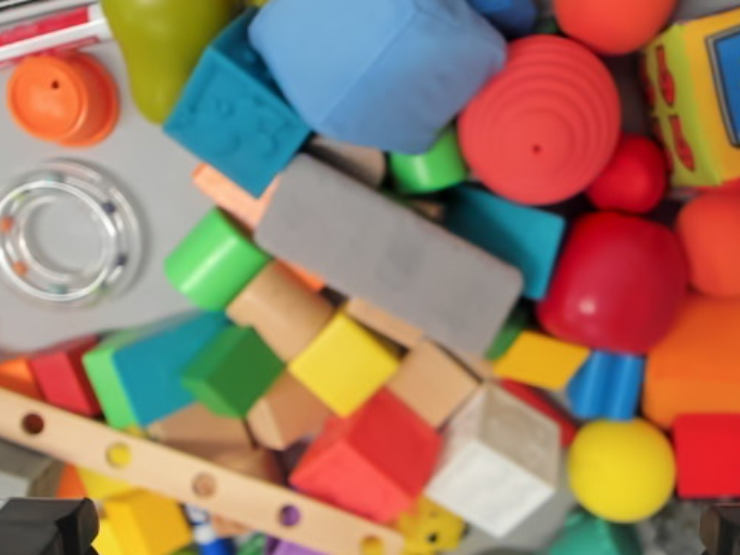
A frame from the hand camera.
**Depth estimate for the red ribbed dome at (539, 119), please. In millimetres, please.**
352

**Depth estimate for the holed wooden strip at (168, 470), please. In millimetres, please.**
430

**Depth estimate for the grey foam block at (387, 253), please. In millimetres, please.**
373

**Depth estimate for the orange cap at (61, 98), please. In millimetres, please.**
392

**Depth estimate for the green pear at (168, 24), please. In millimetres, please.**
357

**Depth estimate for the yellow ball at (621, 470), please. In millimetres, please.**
430

